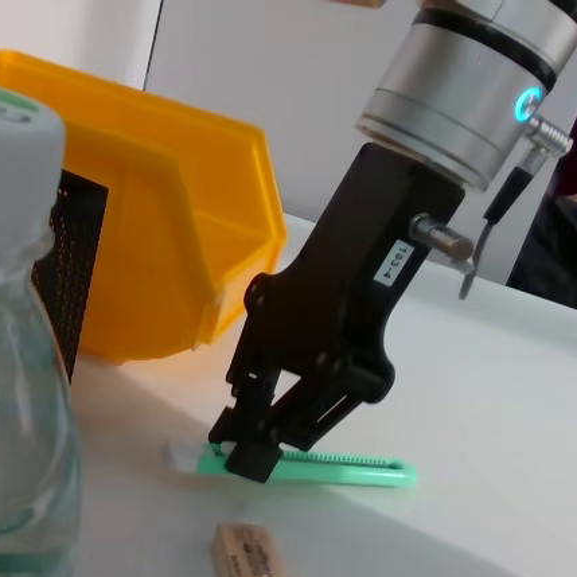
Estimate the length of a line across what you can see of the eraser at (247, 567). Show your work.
Actual size ≈ 2.4 cm
Edge pixels: (218, 576), (280, 558)
Apparent size = √((280 − 218)² + (576 − 558)²) = 65 px
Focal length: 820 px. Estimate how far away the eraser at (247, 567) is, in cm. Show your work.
Distance = focal length × actual size ÷ apparent size = 820 × 2.4 ÷ 65 = 30.3 cm
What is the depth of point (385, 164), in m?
0.313
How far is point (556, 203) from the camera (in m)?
1.844
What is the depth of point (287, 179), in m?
0.831
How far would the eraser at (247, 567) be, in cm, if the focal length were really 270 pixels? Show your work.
Distance = focal length × actual size ÷ apparent size = 270 × 2.4 ÷ 65 = 10.0 cm
